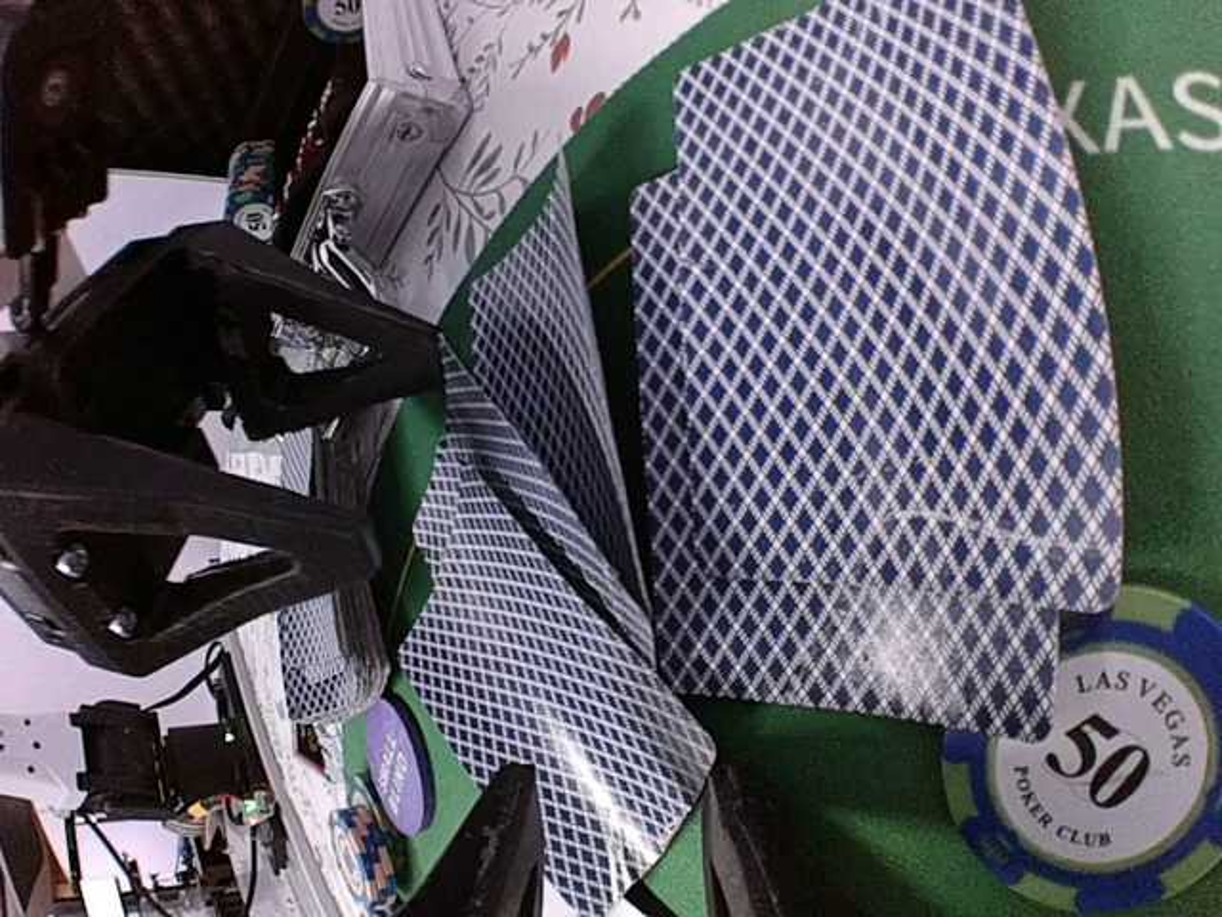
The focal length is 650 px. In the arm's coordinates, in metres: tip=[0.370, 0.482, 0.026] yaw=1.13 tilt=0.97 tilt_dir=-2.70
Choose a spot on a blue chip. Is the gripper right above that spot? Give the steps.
Blue chip: pixel (1096, 820)
Where the gripper would land: (651, 777)
Error right in the picture: about 0.068 m
Error up in the picture: about 0.006 m (measured in the arm's xy plane; from this camera angle, the point appears below the landing spot)
Picture right, in the arm's axes = (cos(yaw), sin(yaw)) = (cos(1.13), sin(1.13)) = (0.427, 0.904)
Picture up, in the arm's axes = (-sin(yaw), cos(yaw)) = (-0.904, 0.427)
Move = error right * picture right + error up * picture up = 0.068 * (0.427, 0.904) + 0.006 * (-0.904, 0.427) = (0.024, 0.064) m
Target = tip + move = (0.370, 0.482) + (0.024, 0.064) = (0.394, 0.546) m
Length of the move = sqrt(0.024^2 + 0.064^2) = 0.068 m
Lined up (within 0.02 m)? 0.068 >= 0.02, so no
